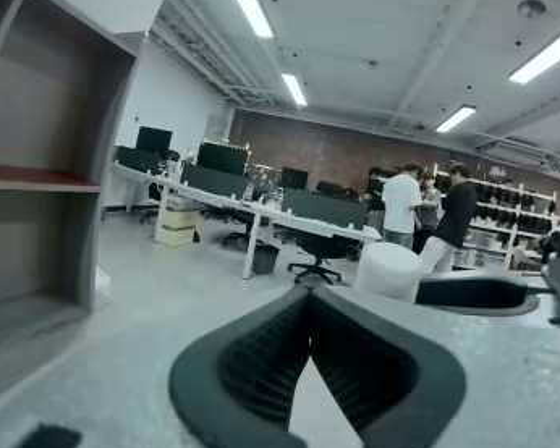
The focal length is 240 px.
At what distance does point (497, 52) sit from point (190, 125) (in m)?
4.967

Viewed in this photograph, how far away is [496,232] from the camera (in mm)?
4005

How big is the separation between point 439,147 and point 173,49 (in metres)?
5.222

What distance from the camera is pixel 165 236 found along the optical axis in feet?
9.851

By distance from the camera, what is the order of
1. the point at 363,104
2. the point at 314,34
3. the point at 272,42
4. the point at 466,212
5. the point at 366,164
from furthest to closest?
1. the point at 366,164
2. the point at 363,104
3. the point at 272,42
4. the point at 314,34
5. the point at 466,212

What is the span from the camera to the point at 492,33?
1342 mm

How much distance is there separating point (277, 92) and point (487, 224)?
5.032 m

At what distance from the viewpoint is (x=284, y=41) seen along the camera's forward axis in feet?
8.795

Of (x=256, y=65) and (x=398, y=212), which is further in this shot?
(x=256, y=65)

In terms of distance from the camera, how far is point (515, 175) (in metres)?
3.743

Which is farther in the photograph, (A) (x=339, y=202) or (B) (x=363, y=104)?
(B) (x=363, y=104)

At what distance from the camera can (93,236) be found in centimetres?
45.8

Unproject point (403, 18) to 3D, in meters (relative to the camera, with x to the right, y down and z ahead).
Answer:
(1.193, -1.967, 1.646)

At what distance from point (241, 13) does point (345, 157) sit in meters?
3.134

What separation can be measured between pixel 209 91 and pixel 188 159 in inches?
96.44

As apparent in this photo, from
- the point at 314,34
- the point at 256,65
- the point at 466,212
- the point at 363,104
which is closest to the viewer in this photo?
the point at 466,212

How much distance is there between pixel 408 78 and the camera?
276.2 cm

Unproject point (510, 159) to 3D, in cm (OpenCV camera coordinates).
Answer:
(477.2, -110.1, 366.5)

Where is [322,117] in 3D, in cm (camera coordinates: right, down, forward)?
(83.0, -209.5, 443.6)

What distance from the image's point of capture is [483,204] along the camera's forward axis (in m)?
3.982

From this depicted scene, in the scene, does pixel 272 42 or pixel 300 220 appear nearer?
pixel 300 220

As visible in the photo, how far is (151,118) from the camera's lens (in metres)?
3.538

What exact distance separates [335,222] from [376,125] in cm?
301.1
